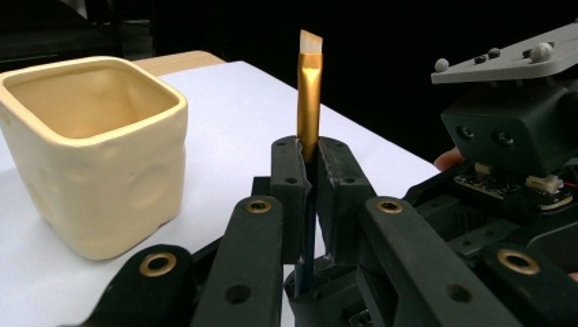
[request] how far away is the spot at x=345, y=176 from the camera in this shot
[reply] I'd say 8.3 centimetres.
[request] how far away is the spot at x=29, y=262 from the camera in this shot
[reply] I'd say 19.5 centimetres.
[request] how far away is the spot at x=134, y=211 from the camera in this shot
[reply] I'd say 19.3 centimetres.
